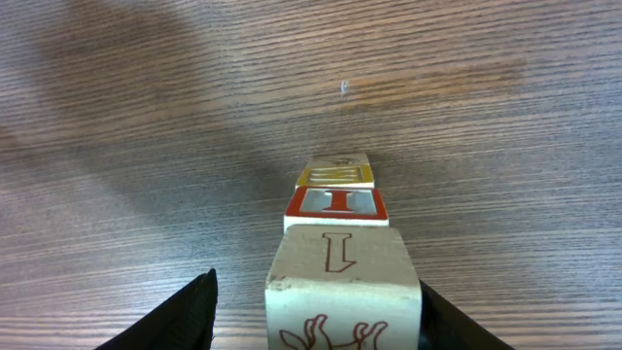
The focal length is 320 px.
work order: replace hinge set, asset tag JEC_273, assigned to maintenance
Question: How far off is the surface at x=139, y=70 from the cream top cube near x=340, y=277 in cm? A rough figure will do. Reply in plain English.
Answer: Measured in 3D, the distance from the cream top cube near x=340, y=277 to the surface at x=139, y=70 is 17 centimetres.

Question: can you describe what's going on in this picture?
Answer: a few printed blocks are lined up on a brown surface, with the closest one sitting between two dark gripper tips at the bottom. the nearest block is cream with reddish-brown markings, and behind it are ones with red and yellow printing.

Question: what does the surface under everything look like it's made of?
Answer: wood, or something with a wood grain

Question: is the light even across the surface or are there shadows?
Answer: there are soft shadows, mostly on the left

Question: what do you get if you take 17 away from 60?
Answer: 43

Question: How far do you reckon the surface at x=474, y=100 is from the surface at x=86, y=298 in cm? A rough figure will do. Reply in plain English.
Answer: The distance of the surface at x=474, y=100 from the surface at x=86, y=298 is about 28 centimetres.

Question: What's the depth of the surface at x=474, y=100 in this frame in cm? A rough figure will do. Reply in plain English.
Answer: Measured from the camera, the surface at x=474, y=100 is 16 centimetres away.

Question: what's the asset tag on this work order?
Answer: JEC_273

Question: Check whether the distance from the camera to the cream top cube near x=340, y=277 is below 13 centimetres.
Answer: yes

